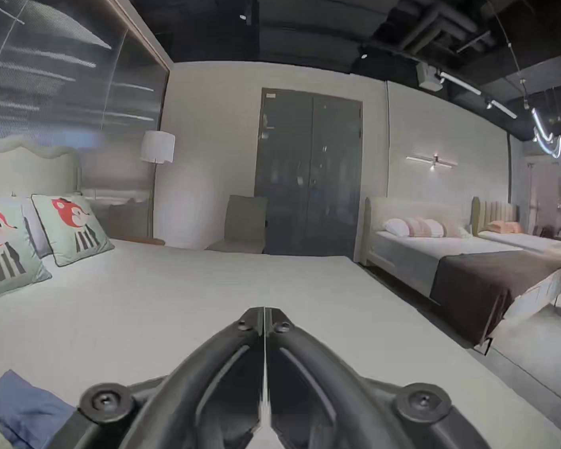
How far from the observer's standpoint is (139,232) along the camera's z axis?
237.8cm

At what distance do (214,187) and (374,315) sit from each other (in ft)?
8.300

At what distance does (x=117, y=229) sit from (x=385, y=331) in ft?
7.877

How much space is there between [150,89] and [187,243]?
2.084 m

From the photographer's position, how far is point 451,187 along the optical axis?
3.126m

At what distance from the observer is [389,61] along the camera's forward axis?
2800 mm

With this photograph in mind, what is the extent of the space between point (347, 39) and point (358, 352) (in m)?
2.968

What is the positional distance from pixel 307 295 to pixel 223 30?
3704mm

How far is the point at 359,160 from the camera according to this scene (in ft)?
9.719

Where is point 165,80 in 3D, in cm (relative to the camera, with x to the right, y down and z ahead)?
(-162.0, -203.2, 249.4)

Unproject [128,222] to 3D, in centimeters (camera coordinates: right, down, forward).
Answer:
(-167.7, -0.2, 212.7)

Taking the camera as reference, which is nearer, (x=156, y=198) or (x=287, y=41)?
(x=287, y=41)

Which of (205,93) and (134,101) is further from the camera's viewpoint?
(205,93)

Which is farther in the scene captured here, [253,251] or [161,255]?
[253,251]

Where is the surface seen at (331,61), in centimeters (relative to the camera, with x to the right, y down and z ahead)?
(73.4, -221.8, 252.0)

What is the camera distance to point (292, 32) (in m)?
1.985

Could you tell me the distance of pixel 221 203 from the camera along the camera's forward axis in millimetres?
2824

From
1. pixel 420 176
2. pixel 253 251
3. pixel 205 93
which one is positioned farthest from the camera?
pixel 420 176

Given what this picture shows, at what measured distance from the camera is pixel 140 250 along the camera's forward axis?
45.16 inches

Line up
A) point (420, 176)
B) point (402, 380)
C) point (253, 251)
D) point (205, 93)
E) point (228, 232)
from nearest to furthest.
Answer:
point (402, 380) < point (253, 251) < point (228, 232) < point (205, 93) < point (420, 176)

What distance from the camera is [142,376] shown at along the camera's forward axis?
0.328 meters

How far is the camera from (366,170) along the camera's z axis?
2988mm

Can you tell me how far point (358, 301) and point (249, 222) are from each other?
54.88 inches
